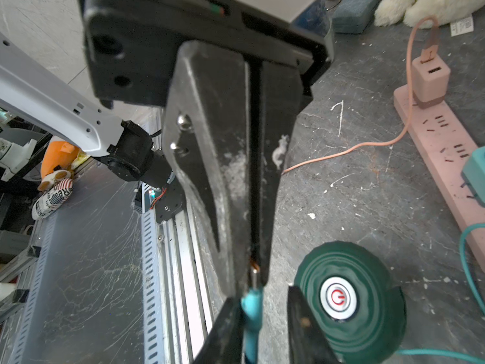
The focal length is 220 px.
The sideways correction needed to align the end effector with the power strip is 8.0in right.
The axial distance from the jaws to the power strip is 6.9in.
